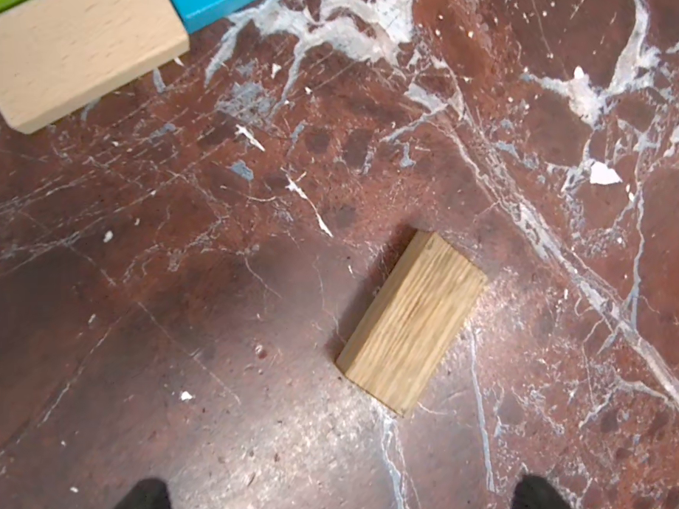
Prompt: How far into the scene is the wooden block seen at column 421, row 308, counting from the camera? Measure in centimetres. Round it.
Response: 18 cm

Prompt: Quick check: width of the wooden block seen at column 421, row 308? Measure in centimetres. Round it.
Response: 3 cm

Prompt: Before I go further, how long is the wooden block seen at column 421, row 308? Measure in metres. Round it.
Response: 0.06 m

